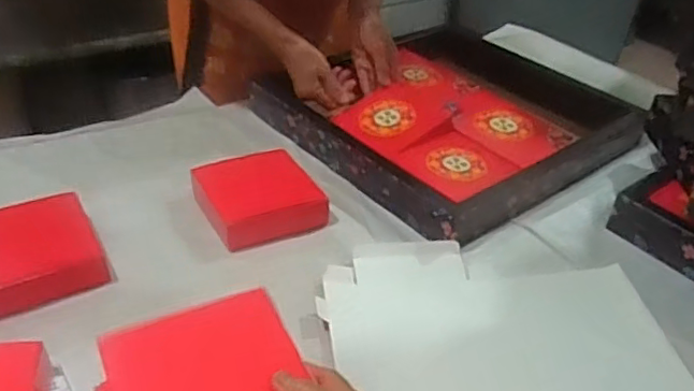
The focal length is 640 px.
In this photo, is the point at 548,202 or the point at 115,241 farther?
the point at 548,202

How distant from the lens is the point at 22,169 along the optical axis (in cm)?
82.1

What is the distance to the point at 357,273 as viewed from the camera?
696 mm

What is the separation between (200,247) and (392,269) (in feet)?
0.714

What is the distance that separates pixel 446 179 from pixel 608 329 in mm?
263

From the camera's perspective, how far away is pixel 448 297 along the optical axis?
2.257 feet

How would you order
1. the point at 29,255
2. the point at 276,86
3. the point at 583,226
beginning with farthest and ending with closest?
the point at 276,86, the point at 583,226, the point at 29,255

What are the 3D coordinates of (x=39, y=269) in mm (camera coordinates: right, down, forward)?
(-311, 77, 657)

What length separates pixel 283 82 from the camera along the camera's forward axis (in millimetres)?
899

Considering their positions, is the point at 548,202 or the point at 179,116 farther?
the point at 179,116

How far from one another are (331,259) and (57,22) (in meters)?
1.289

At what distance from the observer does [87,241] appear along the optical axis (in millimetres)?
696

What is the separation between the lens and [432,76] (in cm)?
100.2

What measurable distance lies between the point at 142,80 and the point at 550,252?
1.377 metres

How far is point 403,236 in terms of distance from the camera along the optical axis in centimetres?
74.9

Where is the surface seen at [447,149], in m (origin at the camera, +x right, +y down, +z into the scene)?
(0.131, -0.057, 0.825)

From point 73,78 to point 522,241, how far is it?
1396mm

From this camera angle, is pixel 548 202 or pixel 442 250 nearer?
pixel 442 250

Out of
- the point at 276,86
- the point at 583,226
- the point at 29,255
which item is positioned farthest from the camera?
the point at 276,86

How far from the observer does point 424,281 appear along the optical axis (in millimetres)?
698

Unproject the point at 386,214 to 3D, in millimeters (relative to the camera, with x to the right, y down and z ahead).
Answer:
(49, 25, 783)

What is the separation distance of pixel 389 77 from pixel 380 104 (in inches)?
2.20

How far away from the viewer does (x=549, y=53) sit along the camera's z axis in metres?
1.161
